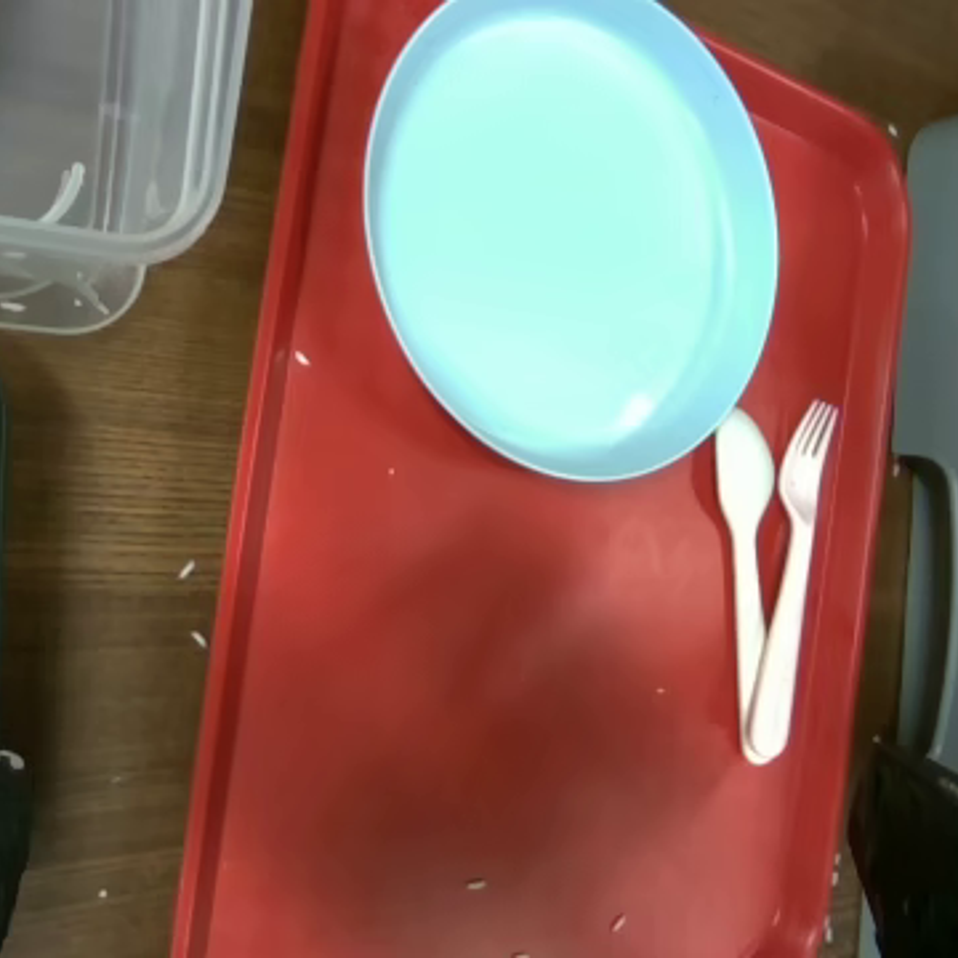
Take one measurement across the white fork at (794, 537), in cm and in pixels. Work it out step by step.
Physical size ≈ 16.2 cm
Edge pixels: (761, 760), (815, 402)
Apparent size = sqrt((815 - 761)^2 + (760 - 402)^2) = 362 px
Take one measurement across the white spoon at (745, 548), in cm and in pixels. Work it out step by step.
Physical size ≈ 14.8 cm
Edge pixels: (745, 413), (745, 751)
Apparent size = 751 - 413 = 338 px
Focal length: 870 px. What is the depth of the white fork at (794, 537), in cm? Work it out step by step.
Distance from the camera = focal length * physical size / apparent size = 870 * 16.2 / 362 = 38.9 cm
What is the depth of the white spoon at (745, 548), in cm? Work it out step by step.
Distance from the camera = focal length * physical size / apparent size = 870 * 14.8 / 338 = 38.1 cm
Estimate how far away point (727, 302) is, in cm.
36.0
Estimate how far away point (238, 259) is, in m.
0.279
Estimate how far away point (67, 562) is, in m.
0.258
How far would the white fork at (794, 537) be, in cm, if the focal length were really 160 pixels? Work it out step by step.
Distance from the camera = focal length * physical size / apparent size = 160 * 16.2 / 362 = 7.2 cm
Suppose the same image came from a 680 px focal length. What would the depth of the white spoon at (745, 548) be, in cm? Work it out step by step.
Distance from the camera = focal length * physical size / apparent size = 680 * 14.8 / 338 = 29.8 cm
